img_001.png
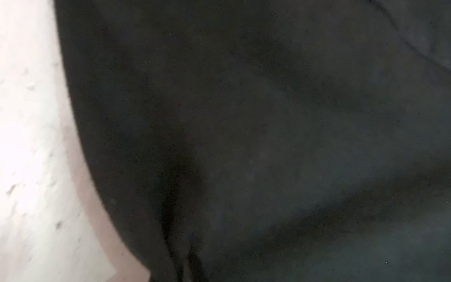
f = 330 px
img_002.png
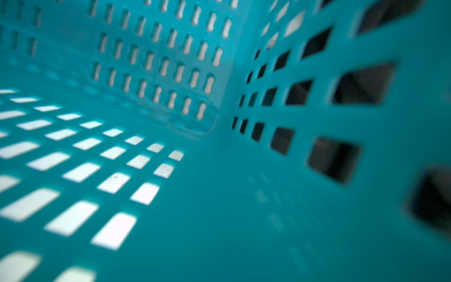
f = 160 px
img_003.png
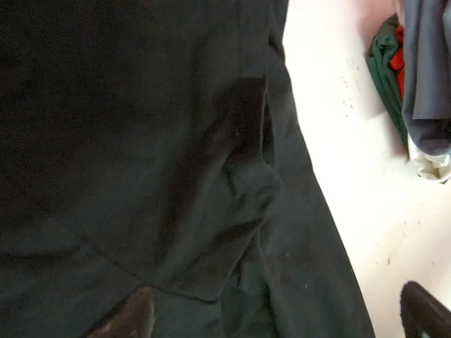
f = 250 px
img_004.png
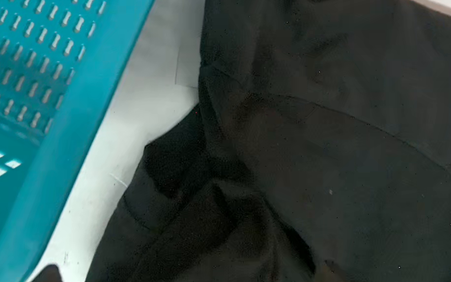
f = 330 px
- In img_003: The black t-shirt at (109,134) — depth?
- approximately 15.8 cm
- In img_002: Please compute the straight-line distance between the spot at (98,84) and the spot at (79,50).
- approximately 2.0 cm
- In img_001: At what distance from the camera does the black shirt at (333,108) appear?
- approximately 10.4 cm
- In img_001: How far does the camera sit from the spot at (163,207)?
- approximately 9.9 cm
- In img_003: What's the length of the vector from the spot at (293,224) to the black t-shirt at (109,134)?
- approximately 15.4 cm
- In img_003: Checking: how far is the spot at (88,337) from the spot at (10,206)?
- approximately 9.2 cm
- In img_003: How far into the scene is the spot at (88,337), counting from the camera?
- approximately 7.7 cm
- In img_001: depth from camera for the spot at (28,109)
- approximately 8.4 cm
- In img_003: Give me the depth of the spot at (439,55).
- approximately 23.1 cm
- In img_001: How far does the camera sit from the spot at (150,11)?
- approximately 8.5 cm
